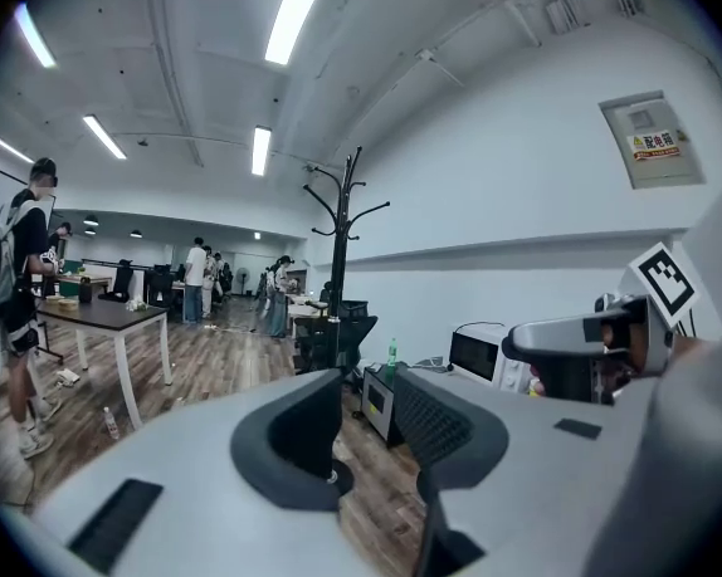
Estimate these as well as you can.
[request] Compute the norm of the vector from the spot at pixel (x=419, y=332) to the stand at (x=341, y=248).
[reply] 3.9 feet
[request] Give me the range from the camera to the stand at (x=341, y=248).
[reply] 2.6 feet
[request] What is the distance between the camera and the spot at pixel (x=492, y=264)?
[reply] 3.7 feet
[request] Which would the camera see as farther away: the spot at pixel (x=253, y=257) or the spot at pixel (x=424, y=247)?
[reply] the spot at pixel (x=253, y=257)
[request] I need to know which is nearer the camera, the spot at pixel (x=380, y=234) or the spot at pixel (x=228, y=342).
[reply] the spot at pixel (x=380, y=234)
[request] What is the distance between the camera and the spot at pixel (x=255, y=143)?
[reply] 6.3 feet
